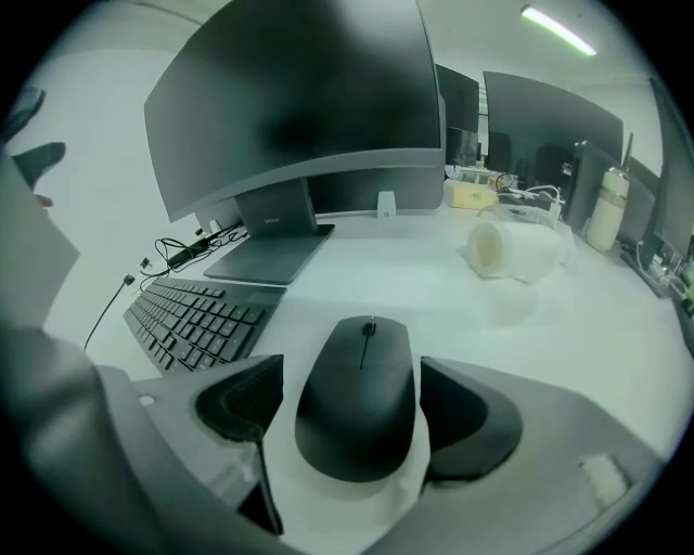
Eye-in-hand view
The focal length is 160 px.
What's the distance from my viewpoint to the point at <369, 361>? 4.0in
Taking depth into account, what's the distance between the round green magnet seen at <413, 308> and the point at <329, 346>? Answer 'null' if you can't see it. null
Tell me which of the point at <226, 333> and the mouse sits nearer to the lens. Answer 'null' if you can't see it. The mouse
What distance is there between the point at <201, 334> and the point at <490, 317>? 10.8in
